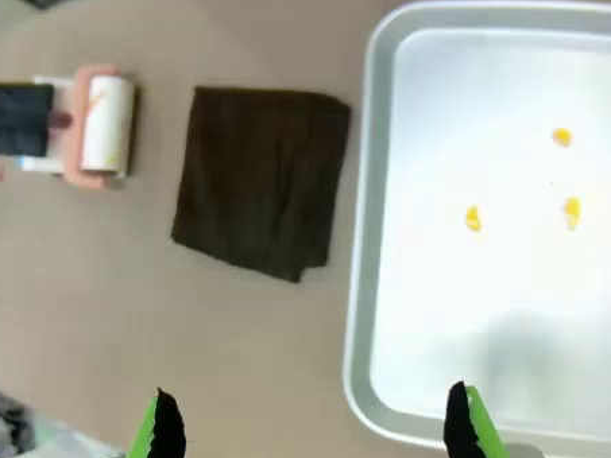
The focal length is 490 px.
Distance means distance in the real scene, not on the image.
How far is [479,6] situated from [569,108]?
110mm

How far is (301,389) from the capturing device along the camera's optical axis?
0.43m

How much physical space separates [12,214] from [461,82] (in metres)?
0.61

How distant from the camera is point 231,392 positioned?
46.3 centimetres

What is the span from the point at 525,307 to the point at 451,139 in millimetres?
146

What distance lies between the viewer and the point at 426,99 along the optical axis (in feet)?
1.29

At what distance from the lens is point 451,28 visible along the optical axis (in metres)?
0.39

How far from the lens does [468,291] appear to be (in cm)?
37.4

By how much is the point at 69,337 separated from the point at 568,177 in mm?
578

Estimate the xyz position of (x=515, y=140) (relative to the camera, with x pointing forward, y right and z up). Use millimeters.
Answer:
(364, 167, 71)

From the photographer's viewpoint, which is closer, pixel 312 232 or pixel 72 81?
pixel 312 232

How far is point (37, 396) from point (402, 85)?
2.021 feet

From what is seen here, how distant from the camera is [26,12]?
1.92 metres

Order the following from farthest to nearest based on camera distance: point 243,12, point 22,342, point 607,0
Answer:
1. point 22,342
2. point 243,12
3. point 607,0

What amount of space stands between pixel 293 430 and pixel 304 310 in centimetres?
11.6

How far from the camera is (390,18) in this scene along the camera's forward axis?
0.39 meters

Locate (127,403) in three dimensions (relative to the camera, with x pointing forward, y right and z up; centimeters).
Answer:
(52.2, -20.7, -20.1)

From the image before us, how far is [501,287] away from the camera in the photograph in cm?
36.4

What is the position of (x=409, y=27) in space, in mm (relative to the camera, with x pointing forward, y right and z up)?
(392, 89, 173)

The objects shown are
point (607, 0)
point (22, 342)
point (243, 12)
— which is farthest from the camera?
point (22, 342)

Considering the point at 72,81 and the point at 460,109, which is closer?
the point at 460,109

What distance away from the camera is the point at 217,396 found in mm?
470

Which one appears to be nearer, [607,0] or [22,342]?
[607,0]
